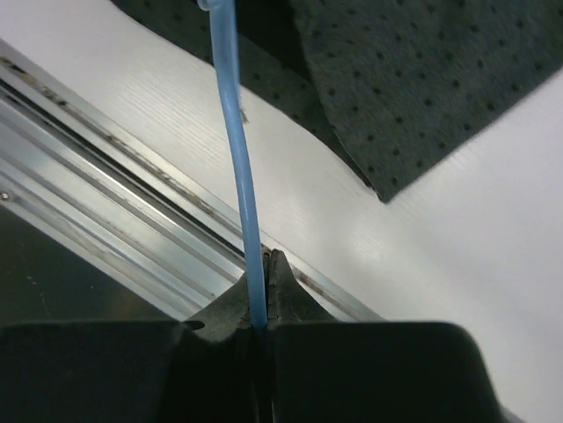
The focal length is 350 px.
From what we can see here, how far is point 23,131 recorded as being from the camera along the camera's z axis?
0.988ft

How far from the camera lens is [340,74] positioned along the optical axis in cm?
24.9

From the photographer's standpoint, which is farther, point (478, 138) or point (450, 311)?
point (450, 311)

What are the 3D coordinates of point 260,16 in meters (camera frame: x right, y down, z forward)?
(-0.016, -0.144, 0.252)

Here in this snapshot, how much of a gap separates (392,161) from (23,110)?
314mm

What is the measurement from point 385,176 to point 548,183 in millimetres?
141

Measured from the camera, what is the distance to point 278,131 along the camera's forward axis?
11.27 inches

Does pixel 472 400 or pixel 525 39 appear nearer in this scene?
pixel 472 400

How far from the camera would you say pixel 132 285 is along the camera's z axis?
1.111 feet

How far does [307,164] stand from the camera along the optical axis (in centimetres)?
29.3

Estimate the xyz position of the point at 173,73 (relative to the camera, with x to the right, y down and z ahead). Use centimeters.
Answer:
(-8.8, -11.3, 27.8)

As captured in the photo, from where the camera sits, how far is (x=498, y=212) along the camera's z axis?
295 millimetres

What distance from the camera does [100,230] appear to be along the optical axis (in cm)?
32.4

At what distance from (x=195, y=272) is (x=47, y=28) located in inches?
9.28

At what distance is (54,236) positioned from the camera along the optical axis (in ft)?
1.077

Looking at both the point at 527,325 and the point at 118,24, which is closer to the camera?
the point at 118,24

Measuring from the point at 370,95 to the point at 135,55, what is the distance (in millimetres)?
188
